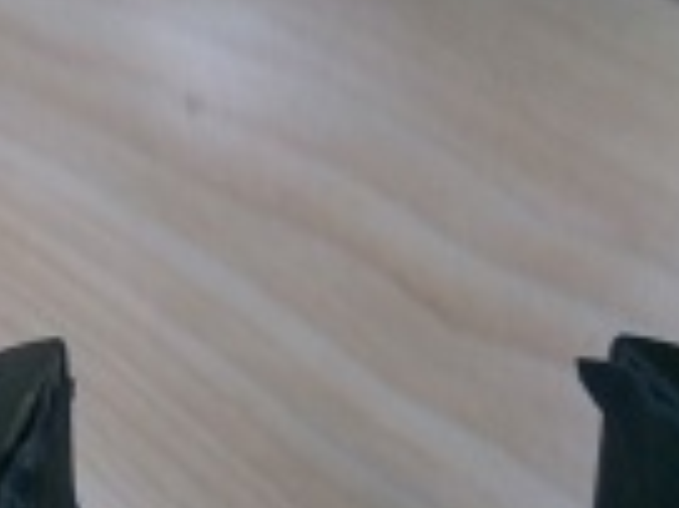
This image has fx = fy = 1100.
Input: If I'm looking through this camera, how far away is the spot at [430, 42]?
[a] 10 cm [b] 22 cm
Output: b
Input: Which has the larger distance to the camera, the spot at [218, 17] or the spot at [560, 329]?
[a] the spot at [218, 17] [b] the spot at [560, 329]
Output: a
Input: Is the spot at [324, 208] in excess of 50 cm from the lens?
[a] Yes [b] No
Output: b
Input: Could you estimate how far the spot at [470, 42] is from the camera?
[a] 31 cm [b] 22 cm
Output: b
Input: Depth estimate for the spot at [299, 309], please.
[a] 20 cm [b] 29 cm
Output: a
